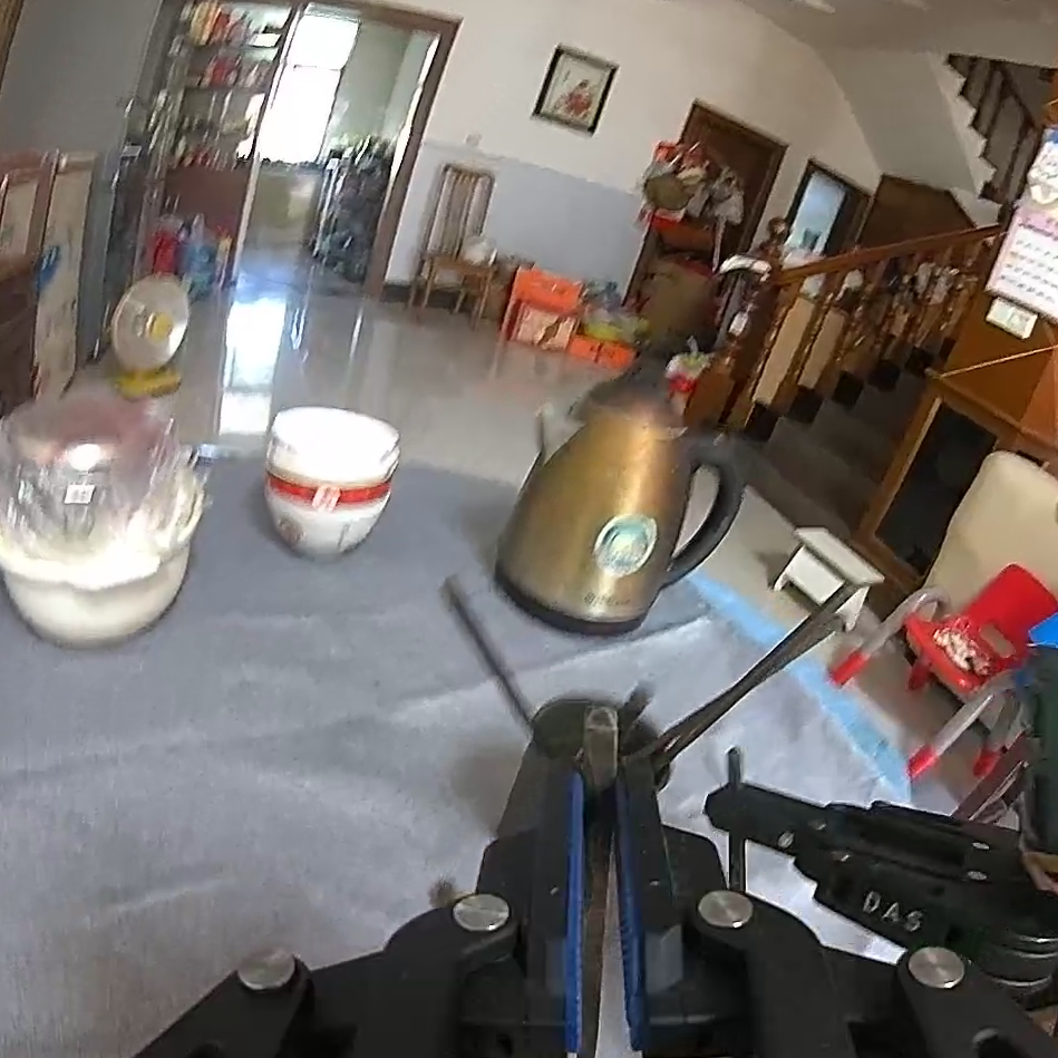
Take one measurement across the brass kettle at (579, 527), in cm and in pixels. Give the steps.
Physical span: about 22.0 cm
Edge pixels: (509, 597), (683, 426)
Span in the image = sqrt((683 - 509)^2 + (597 - 426)^2) = 244 px
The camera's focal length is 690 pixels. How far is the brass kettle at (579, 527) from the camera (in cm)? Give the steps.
Depth = focal length * physical span / span in the image = 690 * 22.0 / 244 = 62.2 cm
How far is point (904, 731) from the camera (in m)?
1.787
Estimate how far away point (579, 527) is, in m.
0.581
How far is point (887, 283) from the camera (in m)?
3.172
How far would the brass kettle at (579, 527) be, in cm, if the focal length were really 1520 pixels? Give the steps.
Depth = focal length * physical span / span in the image = 1520 * 22.0 / 244 = 137.0 cm
